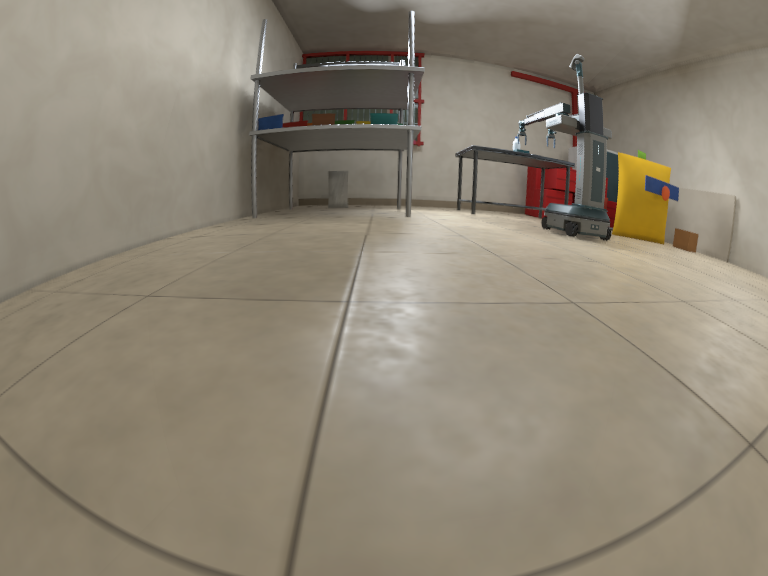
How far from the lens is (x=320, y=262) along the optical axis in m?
0.980

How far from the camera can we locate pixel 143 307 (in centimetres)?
55.5

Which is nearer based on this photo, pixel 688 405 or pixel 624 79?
pixel 688 405

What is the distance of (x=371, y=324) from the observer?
535mm

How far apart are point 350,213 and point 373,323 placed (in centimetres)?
280.4

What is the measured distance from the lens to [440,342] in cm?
47.4

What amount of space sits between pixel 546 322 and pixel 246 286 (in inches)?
27.90

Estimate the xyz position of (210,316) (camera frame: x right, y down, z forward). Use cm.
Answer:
(-34.9, 5.7, 53.6)

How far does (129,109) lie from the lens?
3.529 feet

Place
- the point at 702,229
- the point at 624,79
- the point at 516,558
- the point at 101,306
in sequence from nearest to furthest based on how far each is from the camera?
the point at 516,558 < the point at 101,306 < the point at 702,229 < the point at 624,79

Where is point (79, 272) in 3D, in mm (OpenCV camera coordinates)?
(-1359, -69, 853)

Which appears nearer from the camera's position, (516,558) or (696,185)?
(516,558)

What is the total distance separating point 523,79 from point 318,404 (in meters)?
6.587

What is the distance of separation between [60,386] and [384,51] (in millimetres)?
5958

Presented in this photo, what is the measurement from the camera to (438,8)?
281.5 cm

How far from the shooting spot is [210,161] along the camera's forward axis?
2.142 meters

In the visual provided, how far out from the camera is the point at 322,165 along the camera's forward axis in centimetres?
504.8

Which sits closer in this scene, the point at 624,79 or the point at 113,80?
the point at 113,80

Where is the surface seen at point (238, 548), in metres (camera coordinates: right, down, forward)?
(-0.107, 0.191, 0.144)

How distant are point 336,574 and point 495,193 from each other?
5.882 m

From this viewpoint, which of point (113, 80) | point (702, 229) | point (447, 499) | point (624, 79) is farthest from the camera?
point (624, 79)

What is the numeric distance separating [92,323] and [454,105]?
581.0cm

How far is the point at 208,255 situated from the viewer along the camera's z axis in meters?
1.097
